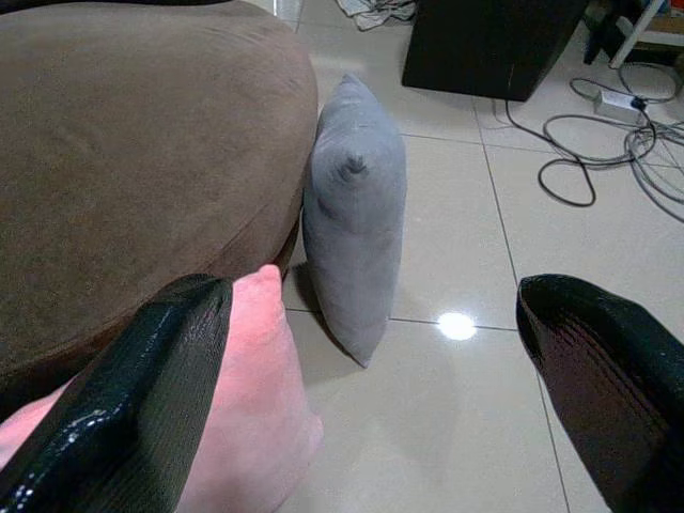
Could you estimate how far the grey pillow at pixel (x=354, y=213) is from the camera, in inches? About 21.2 in
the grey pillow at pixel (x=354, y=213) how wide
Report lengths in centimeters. About 14.0 cm
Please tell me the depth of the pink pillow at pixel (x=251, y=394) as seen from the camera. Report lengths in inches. About 16.1 in
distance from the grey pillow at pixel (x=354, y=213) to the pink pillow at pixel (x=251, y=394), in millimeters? About 246 mm
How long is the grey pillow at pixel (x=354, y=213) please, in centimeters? About 42.3 cm
